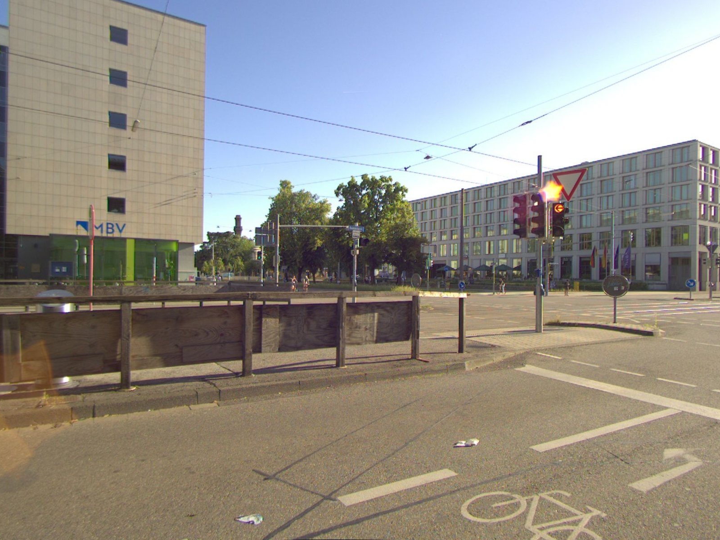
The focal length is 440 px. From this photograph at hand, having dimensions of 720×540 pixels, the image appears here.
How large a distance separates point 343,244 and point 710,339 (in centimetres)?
6026

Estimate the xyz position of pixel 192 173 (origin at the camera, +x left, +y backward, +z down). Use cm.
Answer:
(1467, -3811, -810)

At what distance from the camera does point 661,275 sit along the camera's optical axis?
75733mm

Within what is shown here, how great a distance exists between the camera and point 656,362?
7.98 meters

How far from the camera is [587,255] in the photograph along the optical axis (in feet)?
262

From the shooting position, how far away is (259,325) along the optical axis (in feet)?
19.1

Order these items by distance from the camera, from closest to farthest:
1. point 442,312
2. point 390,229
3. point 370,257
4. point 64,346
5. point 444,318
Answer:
point 64,346
point 444,318
point 442,312
point 390,229
point 370,257

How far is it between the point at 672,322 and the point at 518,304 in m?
8.17

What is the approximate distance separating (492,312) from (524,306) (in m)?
4.18

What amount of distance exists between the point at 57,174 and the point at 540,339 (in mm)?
36285

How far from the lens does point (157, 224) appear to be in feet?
120

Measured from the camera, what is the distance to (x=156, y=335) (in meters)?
5.11

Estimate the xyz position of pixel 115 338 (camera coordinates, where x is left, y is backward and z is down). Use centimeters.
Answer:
(277, -487, 75)

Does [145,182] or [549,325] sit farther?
[145,182]

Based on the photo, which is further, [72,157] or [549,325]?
[72,157]

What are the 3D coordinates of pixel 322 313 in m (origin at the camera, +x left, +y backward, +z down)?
(0.55, -6.34, 0.60)

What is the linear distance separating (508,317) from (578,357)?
7.33 m

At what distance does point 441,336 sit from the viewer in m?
9.95

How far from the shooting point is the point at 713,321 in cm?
1477

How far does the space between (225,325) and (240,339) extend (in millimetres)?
257

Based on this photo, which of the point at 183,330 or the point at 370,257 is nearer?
the point at 183,330

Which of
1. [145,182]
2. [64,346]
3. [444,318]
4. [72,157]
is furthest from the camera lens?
[145,182]

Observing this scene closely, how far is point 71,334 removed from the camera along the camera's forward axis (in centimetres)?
465
